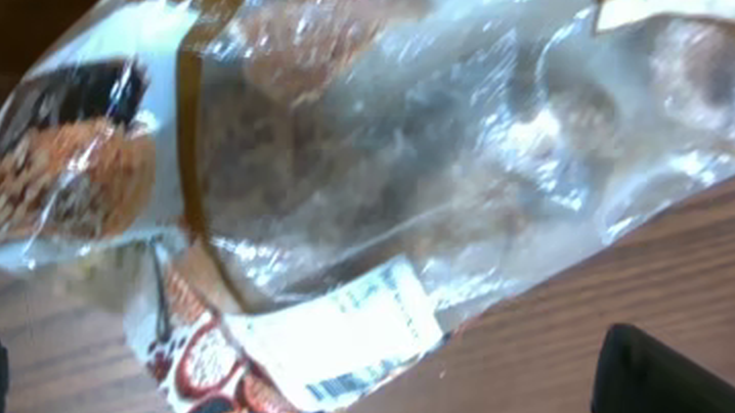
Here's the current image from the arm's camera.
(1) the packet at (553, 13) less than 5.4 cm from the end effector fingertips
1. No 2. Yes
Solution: 1
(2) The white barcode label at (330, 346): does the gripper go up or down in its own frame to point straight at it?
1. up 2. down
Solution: 2
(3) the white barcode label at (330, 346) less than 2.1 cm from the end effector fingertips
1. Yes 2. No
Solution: 2
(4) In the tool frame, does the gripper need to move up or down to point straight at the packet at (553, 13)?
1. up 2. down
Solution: 1
